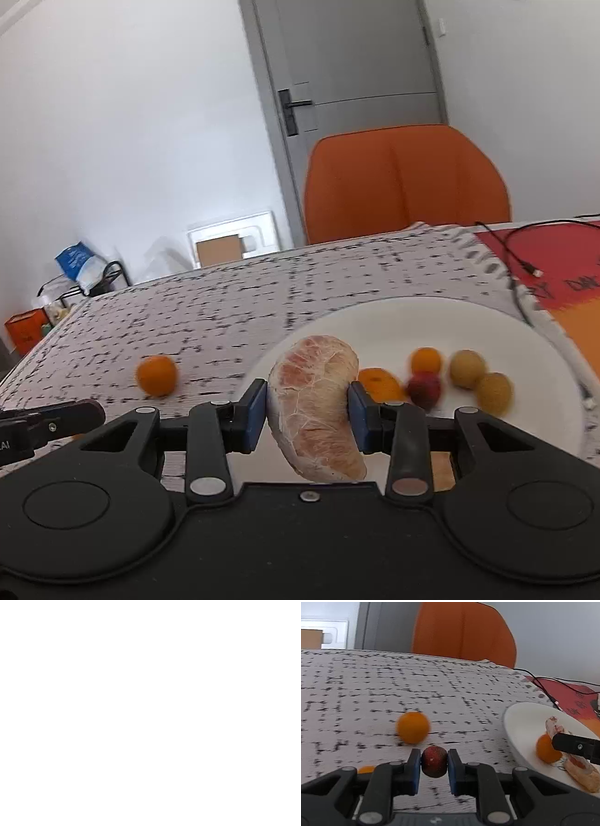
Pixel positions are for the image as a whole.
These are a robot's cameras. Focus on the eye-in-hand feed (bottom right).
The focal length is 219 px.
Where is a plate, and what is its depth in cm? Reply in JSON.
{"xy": [522, 717], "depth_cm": 30.7}
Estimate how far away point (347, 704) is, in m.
0.271
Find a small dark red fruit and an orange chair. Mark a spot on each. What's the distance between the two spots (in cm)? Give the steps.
Small dark red fruit: pixel (433, 761), depth ~ 12.8 cm
Orange chair: pixel (461, 628), depth ~ 80.8 cm
Difference in the image plane ~ 33.9 cm
Depth difference = 80.8 - 12.8 = 68.0 cm
Straight-line distance = sqrt(difference in the image plane**2 + depth difference**2) = sqrt(33.9**2 + 68.0**2) = 76.0 cm
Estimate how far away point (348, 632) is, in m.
1.498
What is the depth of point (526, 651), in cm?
115.6
